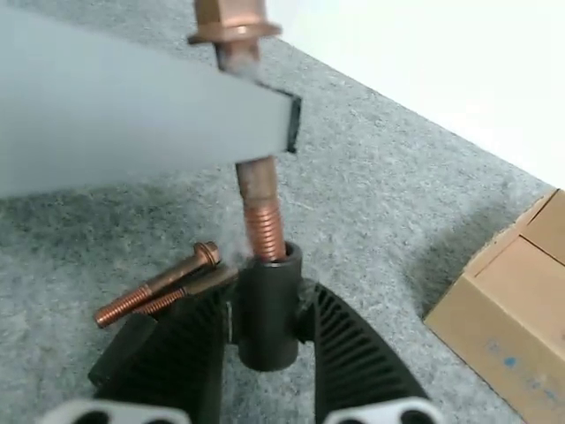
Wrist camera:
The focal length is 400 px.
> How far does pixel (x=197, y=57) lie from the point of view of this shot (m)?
0.483m
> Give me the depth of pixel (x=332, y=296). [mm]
114mm
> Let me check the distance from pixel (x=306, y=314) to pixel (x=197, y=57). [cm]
44.3cm
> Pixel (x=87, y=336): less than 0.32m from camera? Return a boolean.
true
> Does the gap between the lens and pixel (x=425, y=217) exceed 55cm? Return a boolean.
false
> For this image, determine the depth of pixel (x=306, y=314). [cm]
11.5cm
